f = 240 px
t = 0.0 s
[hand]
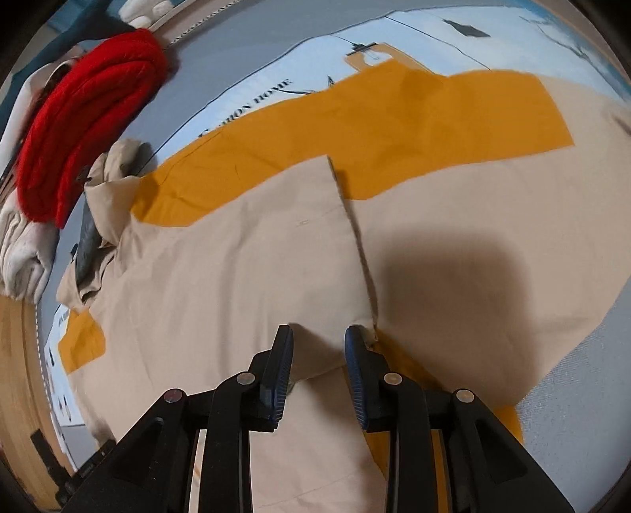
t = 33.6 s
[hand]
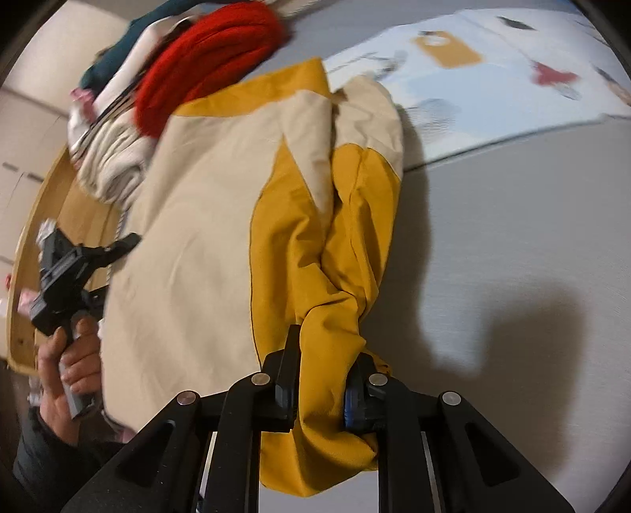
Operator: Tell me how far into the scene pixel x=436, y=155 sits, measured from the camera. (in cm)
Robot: 17.6
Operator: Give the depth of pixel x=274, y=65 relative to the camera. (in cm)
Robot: 46.4
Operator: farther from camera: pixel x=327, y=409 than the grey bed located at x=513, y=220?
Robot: Nope
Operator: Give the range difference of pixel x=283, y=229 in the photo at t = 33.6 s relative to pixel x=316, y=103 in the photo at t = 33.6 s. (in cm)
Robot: -3.5
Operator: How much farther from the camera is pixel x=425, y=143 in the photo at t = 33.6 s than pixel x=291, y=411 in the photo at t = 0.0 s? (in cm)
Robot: 5.7
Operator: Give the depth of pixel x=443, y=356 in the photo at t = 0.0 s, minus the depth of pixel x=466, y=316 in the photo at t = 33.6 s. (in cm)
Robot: -2.9
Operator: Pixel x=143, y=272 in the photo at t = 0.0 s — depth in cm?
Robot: 18.0
